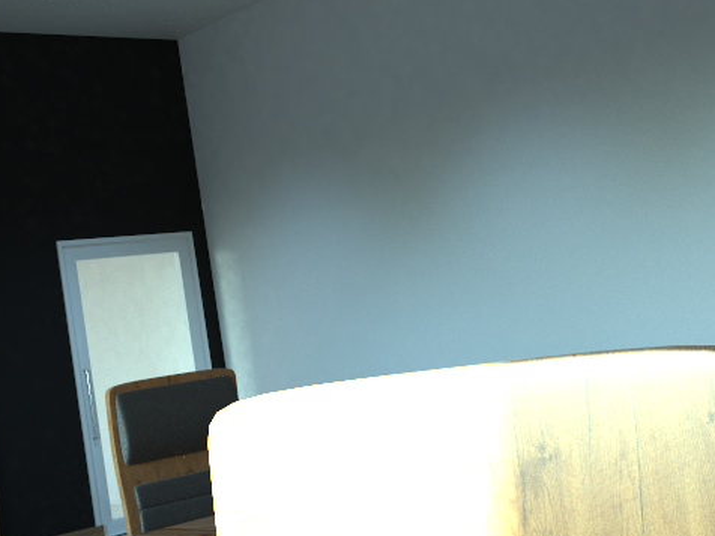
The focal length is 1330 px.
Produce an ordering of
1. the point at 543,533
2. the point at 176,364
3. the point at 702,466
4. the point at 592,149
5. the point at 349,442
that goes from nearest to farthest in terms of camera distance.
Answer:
the point at 702,466 → the point at 543,533 → the point at 349,442 → the point at 592,149 → the point at 176,364

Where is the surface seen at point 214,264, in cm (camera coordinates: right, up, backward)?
(-113, 2, -1048)

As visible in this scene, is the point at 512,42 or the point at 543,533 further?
the point at 512,42

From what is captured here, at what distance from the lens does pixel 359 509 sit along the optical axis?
0.72 meters

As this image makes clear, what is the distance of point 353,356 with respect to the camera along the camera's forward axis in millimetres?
9370

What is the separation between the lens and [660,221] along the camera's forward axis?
7432 millimetres

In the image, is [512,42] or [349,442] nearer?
[349,442]

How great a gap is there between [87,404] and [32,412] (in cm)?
45

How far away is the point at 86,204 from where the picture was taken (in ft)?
32.2

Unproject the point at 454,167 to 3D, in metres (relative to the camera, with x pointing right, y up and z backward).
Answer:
(0.62, 0.65, -8.53)

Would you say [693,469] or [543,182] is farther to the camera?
[543,182]

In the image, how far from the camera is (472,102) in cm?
837

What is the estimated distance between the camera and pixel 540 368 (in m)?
0.63

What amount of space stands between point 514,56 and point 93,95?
351 centimetres

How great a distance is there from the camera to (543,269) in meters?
8.06

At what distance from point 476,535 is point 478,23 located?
25.7 ft

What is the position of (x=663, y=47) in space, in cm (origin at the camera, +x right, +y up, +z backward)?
(168, 122, -732)

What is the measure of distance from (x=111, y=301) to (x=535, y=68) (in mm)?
3752

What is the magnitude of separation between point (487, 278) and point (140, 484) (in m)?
5.23

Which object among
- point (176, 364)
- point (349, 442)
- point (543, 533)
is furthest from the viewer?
point (176, 364)

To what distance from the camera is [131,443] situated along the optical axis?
3359 millimetres

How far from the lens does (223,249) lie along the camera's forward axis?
10.4 m

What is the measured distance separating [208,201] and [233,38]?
131 cm
